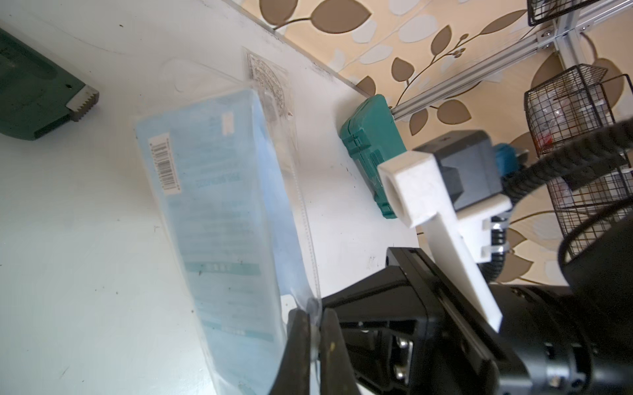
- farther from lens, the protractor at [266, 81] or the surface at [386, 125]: the surface at [386, 125]
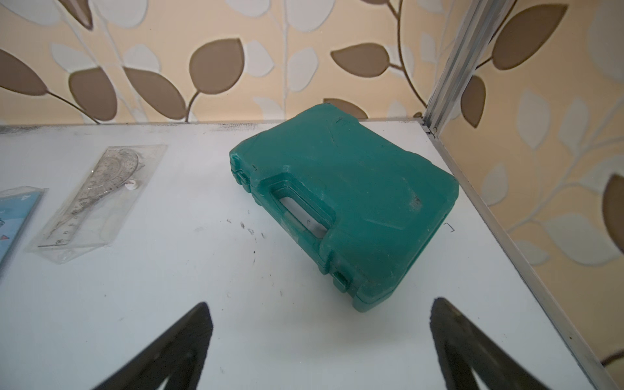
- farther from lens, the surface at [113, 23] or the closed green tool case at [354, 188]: the surface at [113, 23]
